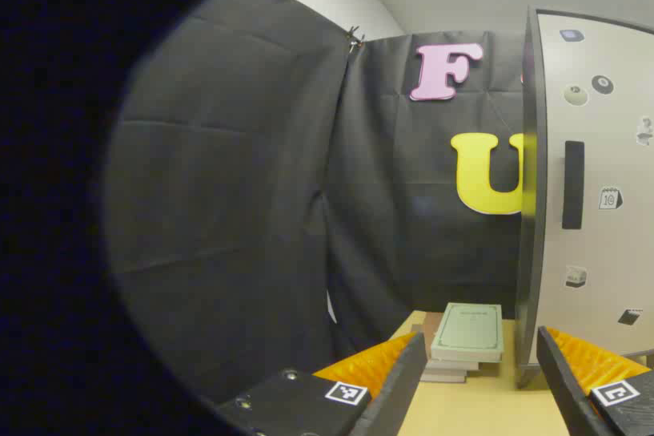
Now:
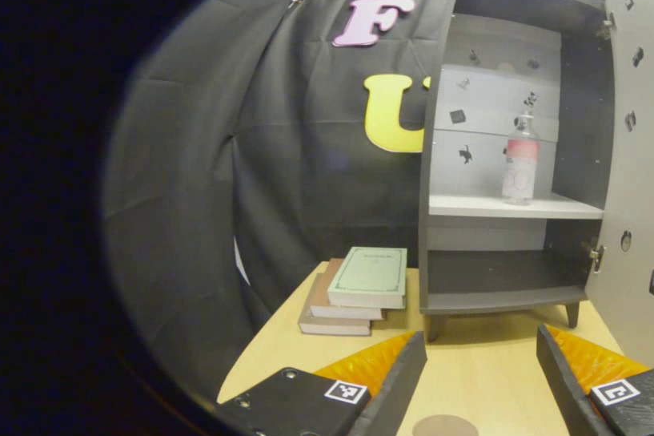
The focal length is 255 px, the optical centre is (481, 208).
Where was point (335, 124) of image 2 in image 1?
[427, 185]
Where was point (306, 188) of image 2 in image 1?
[400, 245]
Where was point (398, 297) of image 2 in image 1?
[496, 354]
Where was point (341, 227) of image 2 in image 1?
[437, 283]
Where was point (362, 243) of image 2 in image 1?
[458, 299]
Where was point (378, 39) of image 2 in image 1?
[455, 92]
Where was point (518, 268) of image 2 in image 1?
hidden
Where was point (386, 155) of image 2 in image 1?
[479, 217]
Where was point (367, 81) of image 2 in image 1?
[453, 140]
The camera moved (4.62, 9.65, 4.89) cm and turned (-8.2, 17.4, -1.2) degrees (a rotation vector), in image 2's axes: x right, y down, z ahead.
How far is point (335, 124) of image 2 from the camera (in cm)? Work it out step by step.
Match in image 1: (427, 185)
Lens distortion: too large to triangulate
Estimated depth ≈ 70.0 cm
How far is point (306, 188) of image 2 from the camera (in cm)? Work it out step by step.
Match in image 1: (400, 245)
Lens distortion: too large to triangulate
Estimated depth ≈ 69.9 cm
